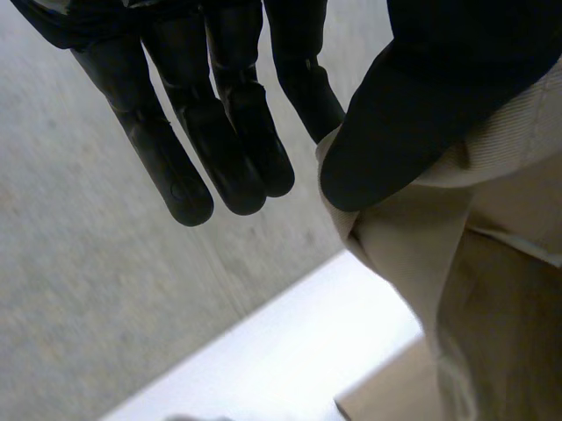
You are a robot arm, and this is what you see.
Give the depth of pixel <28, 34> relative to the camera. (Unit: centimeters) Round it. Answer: roughly 58 centimeters
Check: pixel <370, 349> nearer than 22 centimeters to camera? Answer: nope
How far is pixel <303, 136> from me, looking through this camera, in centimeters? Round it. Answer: roughly 79 centimeters
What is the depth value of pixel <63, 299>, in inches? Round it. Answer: roughly 23 inches
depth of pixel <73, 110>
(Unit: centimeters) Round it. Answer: roughly 60 centimeters
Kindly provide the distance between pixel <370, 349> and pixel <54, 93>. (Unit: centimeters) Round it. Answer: roughly 65 centimeters
